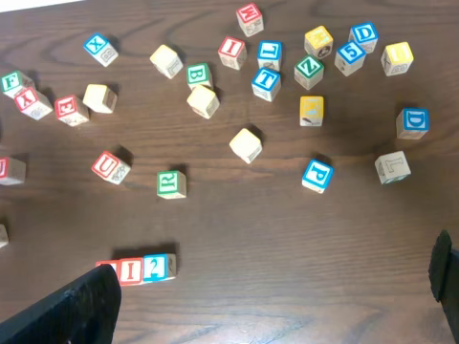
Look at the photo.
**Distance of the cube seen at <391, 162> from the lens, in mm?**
Relative to the camera, the cube seen at <391, 162> sits at a depth of 378 millimeters.

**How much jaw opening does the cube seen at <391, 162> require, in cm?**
Width-wise, the cube seen at <391, 162> comes in at 3.5 centimeters.

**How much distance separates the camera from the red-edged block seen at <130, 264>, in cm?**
The camera is separated from the red-edged block seen at <130, 264> by 37.3 centimeters.

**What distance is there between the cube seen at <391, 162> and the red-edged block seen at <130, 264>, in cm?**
In the real scene, the cube seen at <391, 162> and the red-edged block seen at <130, 264> are separated by 34.0 centimeters, point to point.

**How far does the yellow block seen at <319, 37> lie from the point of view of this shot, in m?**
In camera coordinates, the yellow block seen at <319, 37> has a depth of 0.436 meters.

